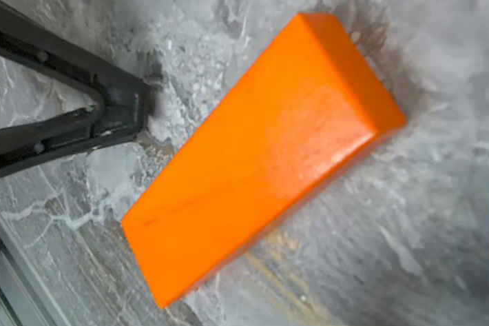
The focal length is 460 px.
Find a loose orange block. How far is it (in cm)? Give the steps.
Pixel: (266, 151)
Opposite edges: (210, 114), (287, 213)
Apparent span = √((287 − 210)² + (213 − 114)²) = 125 px
True span ≈ 2.9 cm
Distance = focal length × true span / apparent span = 460 × 2.9 / 125 = 10.7 cm
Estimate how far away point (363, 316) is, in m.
0.108
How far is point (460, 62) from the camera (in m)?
0.088
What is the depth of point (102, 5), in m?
0.163
